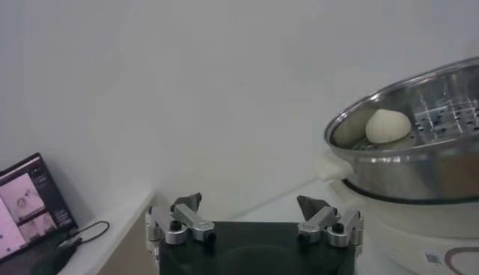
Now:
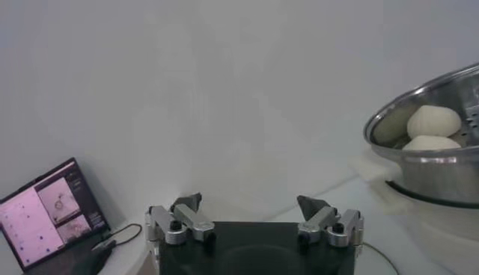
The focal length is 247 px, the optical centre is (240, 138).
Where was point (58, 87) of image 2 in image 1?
[22, 78]
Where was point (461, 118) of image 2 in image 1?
[411, 122]
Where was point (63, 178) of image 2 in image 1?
[26, 174]
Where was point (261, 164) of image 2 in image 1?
[233, 162]
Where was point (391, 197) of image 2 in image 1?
[346, 195]
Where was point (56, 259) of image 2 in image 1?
[17, 259]
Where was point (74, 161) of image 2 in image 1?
[39, 156]
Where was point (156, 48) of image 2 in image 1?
[129, 43]
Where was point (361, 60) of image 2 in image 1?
[329, 64]
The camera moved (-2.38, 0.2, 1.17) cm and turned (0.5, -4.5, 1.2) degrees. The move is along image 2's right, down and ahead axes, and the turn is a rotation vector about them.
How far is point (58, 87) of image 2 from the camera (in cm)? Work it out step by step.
Match in image 1: (22, 78)
Lens distortion: small
With the camera's turn undone = (22, 78) rotated by (-0.5, 4.5, -1.2) degrees = (54, 88)
Shift in x = 54 - 58 = -4 px, too small to triangulate
Depth by eye: about 72.8 cm
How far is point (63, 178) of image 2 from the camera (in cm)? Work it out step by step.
Match in image 1: (26, 174)
Lens distortion: small
With the camera's turn undone = (26, 174) rotated by (-0.5, 4.5, -1.2) degrees = (58, 178)
Shift in x = 58 - 63 = -5 px, too small to triangulate
Depth by eye: about 74.8 cm
